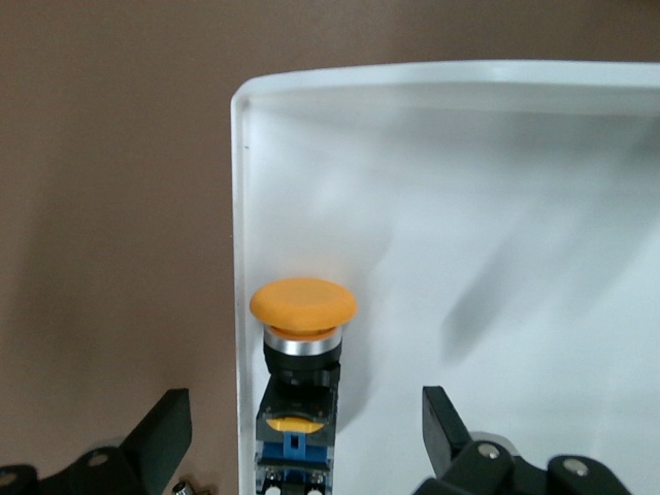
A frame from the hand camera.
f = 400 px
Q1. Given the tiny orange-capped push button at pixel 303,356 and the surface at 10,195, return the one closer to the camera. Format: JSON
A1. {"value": "tiny orange-capped push button at pixel 303,356"}

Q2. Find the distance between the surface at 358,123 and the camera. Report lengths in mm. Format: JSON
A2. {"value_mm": 147}

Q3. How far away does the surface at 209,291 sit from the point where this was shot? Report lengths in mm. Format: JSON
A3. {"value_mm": 402}

